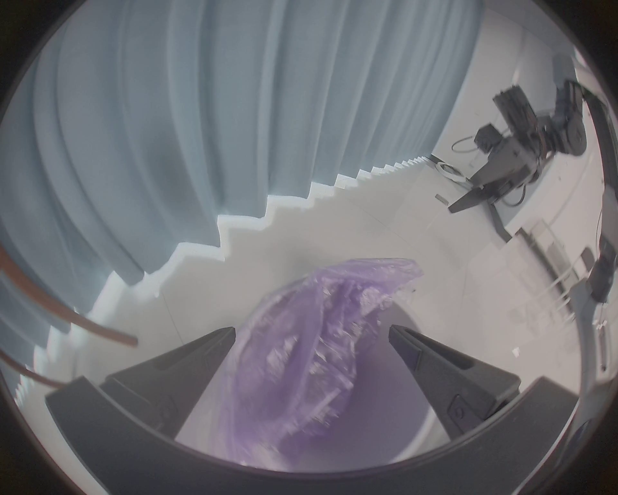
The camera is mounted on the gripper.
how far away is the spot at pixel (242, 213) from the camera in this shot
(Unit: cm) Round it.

around 51 centimeters

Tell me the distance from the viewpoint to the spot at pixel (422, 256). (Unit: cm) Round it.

around 59 centimeters

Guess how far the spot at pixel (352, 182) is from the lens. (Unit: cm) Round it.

around 84 centimeters

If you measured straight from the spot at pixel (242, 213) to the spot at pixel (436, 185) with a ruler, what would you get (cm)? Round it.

around 152 centimeters

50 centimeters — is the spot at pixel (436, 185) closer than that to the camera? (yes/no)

no

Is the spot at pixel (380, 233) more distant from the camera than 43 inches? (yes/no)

no

